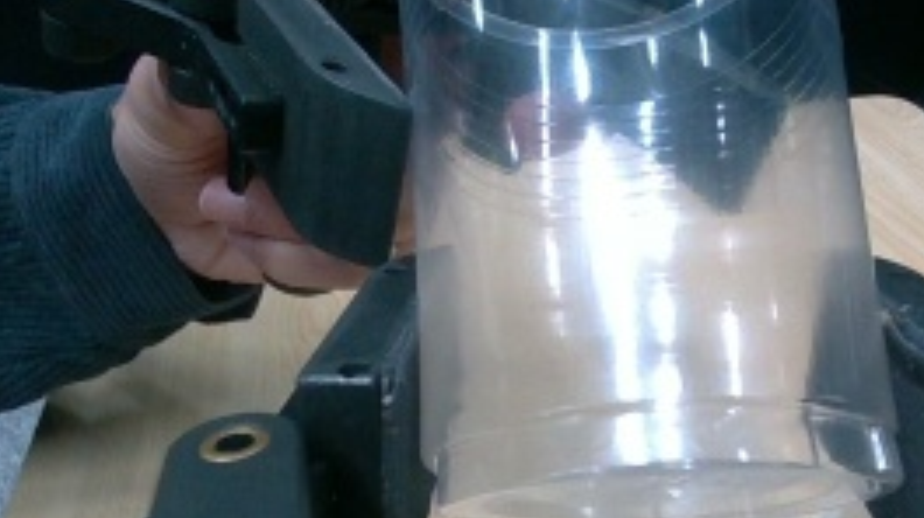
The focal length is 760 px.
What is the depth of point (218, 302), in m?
0.263
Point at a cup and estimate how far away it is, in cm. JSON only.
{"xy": [652, 376], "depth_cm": 7.1}
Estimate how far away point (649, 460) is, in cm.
6.8
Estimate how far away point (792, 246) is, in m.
0.077
